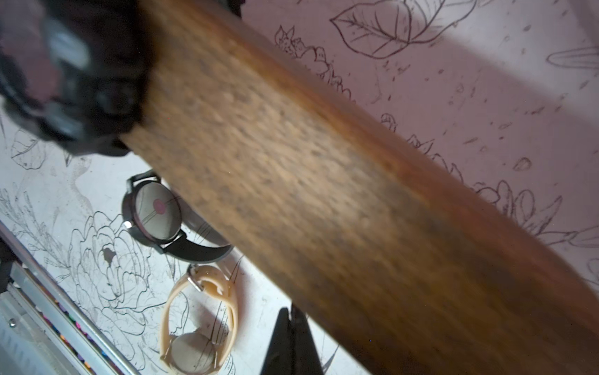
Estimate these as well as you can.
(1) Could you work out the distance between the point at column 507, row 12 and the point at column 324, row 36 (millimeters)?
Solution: 81 mm
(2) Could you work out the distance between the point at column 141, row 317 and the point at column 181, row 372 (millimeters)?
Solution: 77 mm
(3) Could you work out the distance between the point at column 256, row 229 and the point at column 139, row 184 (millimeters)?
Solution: 116 mm
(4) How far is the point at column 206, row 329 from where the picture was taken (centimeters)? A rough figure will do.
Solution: 18 cm
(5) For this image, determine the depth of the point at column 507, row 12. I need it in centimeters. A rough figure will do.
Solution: 11 cm
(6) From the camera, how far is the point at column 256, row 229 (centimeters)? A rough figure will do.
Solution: 6 cm
